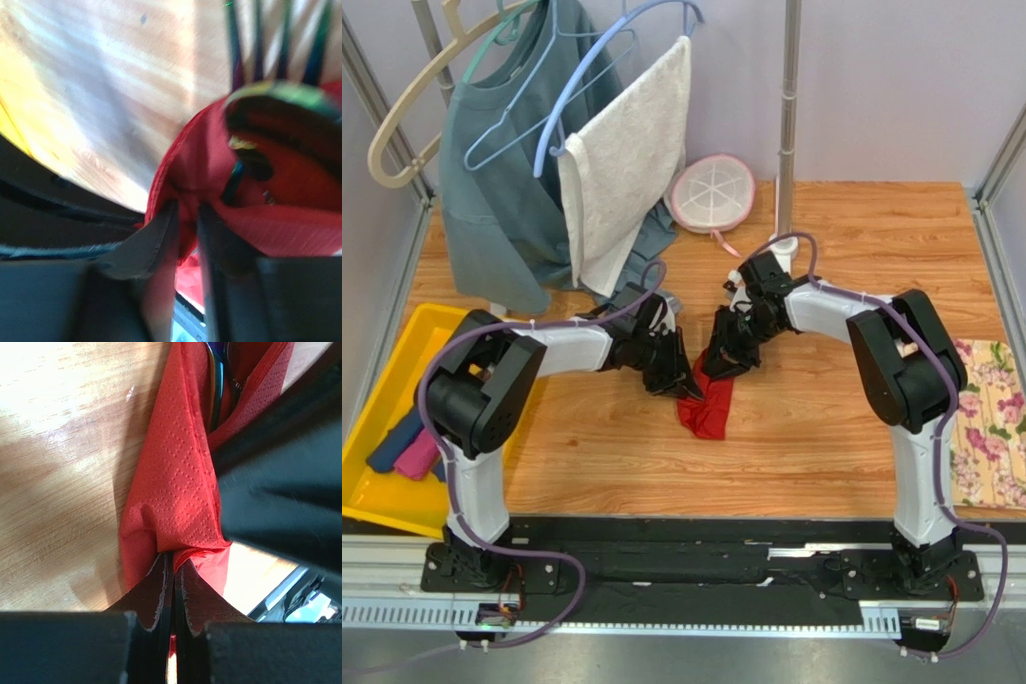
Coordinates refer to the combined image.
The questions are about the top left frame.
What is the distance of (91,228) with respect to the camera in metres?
0.14

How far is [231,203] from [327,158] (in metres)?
0.05

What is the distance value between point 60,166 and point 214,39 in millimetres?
316

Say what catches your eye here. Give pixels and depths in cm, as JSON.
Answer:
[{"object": "utensils", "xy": [311, 160], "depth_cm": 7.8}]

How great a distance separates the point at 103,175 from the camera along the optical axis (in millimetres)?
257

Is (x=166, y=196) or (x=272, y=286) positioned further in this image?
(x=166, y=196)

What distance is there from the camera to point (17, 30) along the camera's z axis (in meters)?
0.19

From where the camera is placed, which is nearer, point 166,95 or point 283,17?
point 283,17

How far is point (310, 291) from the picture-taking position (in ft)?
0.10

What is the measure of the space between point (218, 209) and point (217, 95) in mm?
47

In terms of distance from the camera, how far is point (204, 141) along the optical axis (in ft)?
0.35

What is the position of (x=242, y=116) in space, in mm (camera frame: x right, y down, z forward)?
(21, -15, 86)

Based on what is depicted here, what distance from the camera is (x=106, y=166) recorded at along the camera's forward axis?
0.23 metres

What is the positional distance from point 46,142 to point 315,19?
31.2 centimetres

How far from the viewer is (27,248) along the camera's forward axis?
0.12m

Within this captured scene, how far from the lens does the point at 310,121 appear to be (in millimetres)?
70

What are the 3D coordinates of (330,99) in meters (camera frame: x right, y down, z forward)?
(0.036, -0.016, 0.066)

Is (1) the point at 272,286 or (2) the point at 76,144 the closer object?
(1) the point at 272,286
